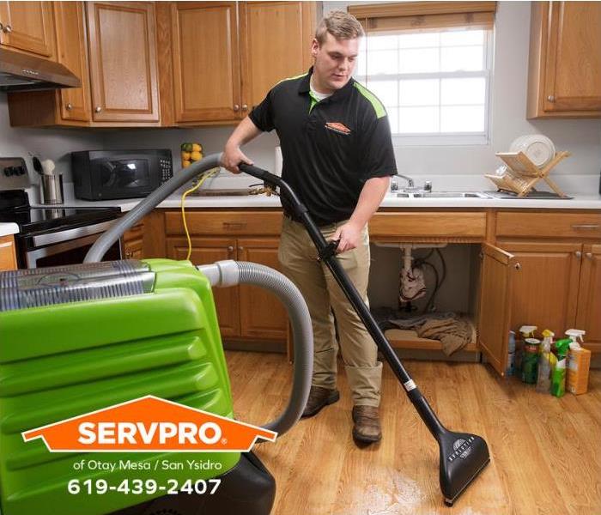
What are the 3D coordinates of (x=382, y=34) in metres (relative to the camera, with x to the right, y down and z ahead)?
(0.47, -1.28, 3.10)

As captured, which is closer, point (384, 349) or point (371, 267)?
point (384, 349)

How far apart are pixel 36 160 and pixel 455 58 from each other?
2.37 meters

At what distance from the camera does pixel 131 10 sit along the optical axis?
2887 millimetres

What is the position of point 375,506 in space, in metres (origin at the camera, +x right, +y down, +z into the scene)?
(0.22, 0.73, 1.59)

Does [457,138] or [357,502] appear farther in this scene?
[457,138]

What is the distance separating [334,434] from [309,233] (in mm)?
790

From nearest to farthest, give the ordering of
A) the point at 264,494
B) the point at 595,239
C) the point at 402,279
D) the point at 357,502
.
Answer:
the point at 264,494 < the point at 357,502 < the point at 595,239 < the point at 402,279

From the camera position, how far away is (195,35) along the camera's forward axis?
117 inches

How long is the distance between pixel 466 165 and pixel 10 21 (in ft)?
7.78

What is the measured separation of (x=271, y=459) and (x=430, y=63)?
2.38 metres

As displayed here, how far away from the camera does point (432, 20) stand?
3.00m

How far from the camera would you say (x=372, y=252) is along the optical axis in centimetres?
312

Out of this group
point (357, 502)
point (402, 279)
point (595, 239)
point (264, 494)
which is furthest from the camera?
point (402, 279)

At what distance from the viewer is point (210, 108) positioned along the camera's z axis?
3014 millimetres

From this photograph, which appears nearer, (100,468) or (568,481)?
(100,468)

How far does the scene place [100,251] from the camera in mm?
1592

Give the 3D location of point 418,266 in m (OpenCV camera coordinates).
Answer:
(0.67, 0.05, 3.07)

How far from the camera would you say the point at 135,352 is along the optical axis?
0.86 m

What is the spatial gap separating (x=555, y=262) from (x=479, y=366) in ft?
2.02

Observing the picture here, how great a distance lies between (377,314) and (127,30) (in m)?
2.04

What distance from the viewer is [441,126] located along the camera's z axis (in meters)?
3.17

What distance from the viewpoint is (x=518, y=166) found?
2.72 meters
